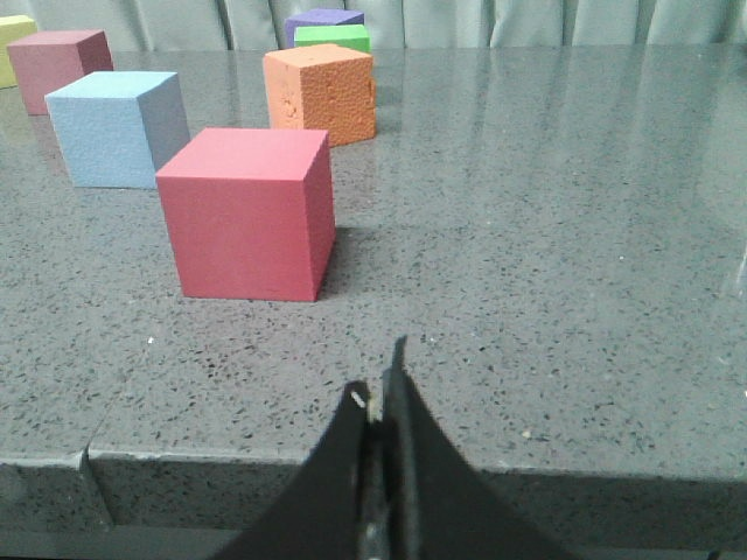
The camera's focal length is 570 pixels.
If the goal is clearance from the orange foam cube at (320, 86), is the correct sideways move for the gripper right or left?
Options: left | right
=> right
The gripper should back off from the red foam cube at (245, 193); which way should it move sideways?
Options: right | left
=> right
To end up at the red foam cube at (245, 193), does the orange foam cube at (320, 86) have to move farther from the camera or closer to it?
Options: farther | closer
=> closer
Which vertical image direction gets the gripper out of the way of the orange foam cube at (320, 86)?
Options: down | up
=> down
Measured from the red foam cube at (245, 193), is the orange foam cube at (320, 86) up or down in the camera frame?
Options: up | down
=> up
